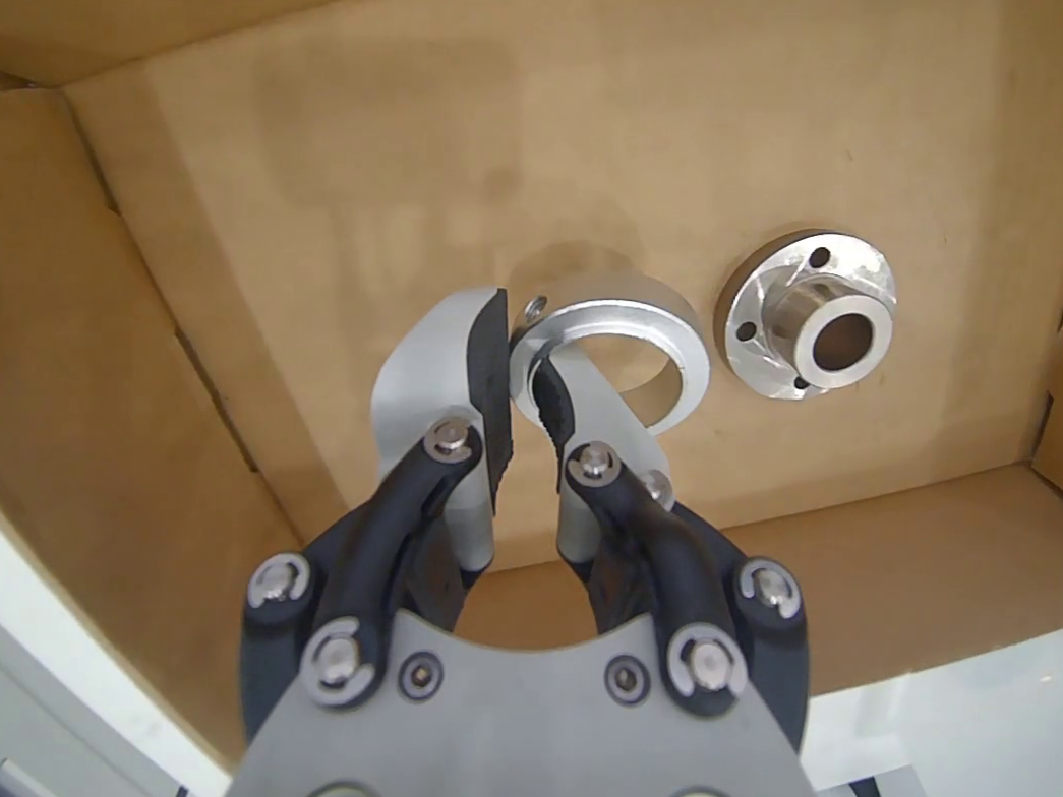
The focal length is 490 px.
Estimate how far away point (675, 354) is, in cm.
12.7
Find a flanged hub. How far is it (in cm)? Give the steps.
Position in the image: (764, 323)
Edges: (716, 337), (895, 294)
Apparent size = sqrt((895 - 716)^2 + (337 - 294)^2) = 184 px
Actual size: about 5.6 cm
Distance = focal length * actual size / apparent size = 490 * 5.6 / 184 = 14.9 cm
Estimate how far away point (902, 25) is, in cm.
12.3
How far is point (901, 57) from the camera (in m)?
0.13
